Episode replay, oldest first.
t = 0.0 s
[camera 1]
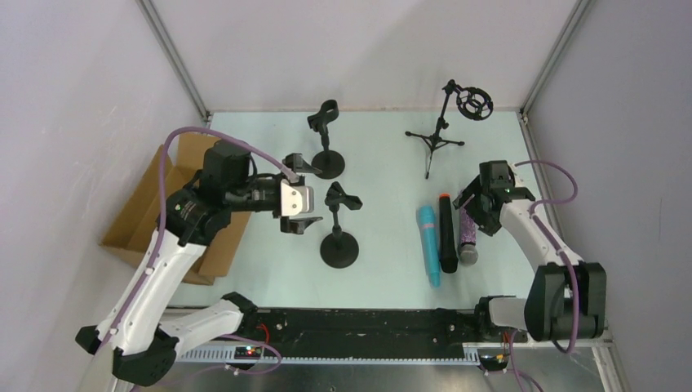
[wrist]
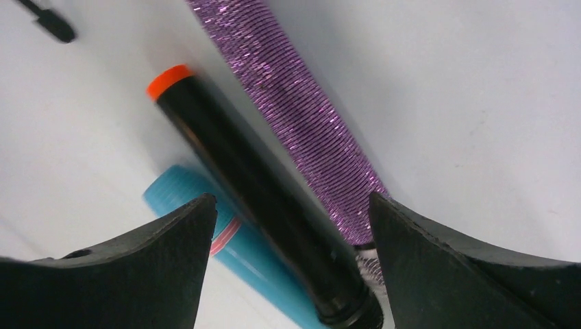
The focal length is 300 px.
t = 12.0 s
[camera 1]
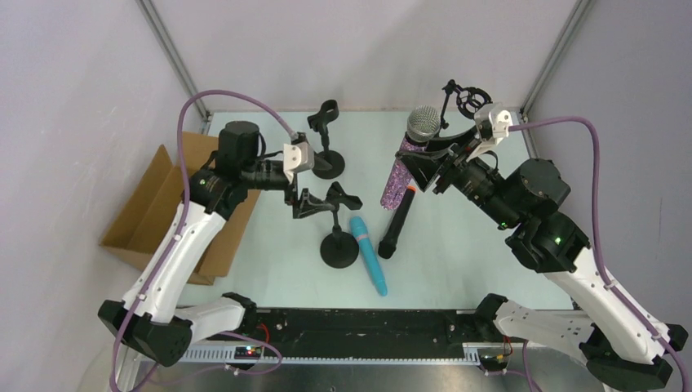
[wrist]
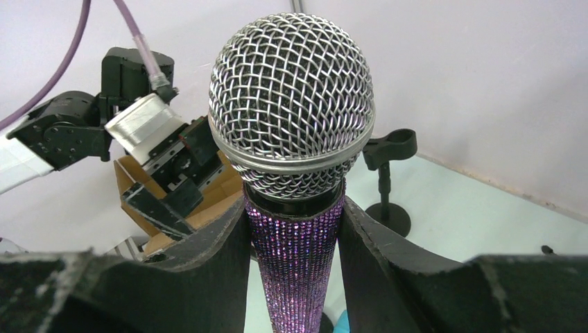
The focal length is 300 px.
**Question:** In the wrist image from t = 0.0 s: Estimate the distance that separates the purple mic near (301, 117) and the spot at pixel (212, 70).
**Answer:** 82 mm

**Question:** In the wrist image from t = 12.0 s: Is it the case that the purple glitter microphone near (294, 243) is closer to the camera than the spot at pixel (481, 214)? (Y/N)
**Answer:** Y

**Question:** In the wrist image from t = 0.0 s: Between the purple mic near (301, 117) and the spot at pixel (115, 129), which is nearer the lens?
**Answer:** The purple mic near (301, 117) is closest.

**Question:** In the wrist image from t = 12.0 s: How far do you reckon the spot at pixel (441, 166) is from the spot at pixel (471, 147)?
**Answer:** About 93 mm, straight-line.

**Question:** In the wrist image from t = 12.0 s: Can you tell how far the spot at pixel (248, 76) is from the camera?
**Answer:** Looks like 78 mm.

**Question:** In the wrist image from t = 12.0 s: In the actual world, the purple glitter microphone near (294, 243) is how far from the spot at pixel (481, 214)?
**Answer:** Close to 679 mm.

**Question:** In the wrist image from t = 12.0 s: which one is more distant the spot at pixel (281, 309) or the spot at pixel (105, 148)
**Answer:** The spot at pixel (105, 148) is further.

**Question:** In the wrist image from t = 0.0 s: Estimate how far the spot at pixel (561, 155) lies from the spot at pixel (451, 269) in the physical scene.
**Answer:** 162 mm or so.

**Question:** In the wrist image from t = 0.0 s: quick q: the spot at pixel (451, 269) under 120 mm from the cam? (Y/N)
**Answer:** Y

